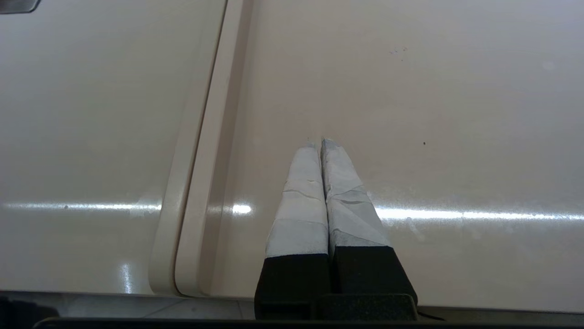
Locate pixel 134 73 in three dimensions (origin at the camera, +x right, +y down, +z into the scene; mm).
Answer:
(-138, -83, 258)

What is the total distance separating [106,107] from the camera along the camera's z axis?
0.806 feet

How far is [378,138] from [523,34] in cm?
16.1

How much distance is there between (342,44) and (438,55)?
3.14 inches

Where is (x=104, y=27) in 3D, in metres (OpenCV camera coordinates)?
(-0.182, -0.136, 0.285)

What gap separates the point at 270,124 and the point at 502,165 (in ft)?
0.553

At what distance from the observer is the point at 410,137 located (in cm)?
21.7

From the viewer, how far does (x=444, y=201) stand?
0.198 meters

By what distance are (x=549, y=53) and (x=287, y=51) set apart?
0.702ft

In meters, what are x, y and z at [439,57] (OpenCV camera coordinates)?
(0.121, -0.091, 0.243)

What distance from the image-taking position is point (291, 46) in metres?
0.260

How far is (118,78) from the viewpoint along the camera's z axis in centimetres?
25.7

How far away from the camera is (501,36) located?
0.247 metres

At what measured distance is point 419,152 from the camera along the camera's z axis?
0.694ft

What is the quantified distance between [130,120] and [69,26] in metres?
0.145

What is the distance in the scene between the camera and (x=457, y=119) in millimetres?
219

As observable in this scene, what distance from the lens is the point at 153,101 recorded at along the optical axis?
0.243m

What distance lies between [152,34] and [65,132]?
0.376 feet
